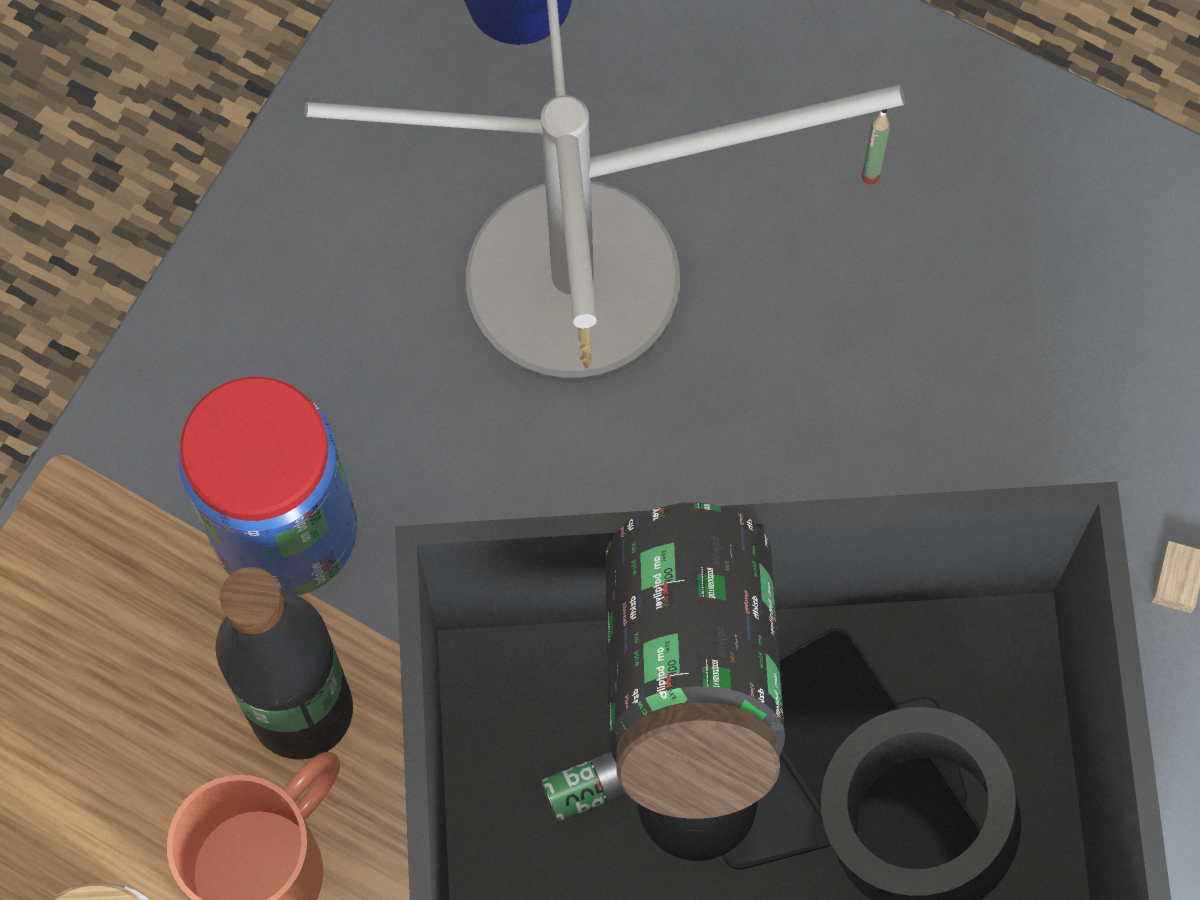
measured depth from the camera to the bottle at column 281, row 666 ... 1.45 m.
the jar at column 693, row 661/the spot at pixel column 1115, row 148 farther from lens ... The spot at pixel column 1115, row 148.
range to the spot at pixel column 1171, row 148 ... 1.72 m.
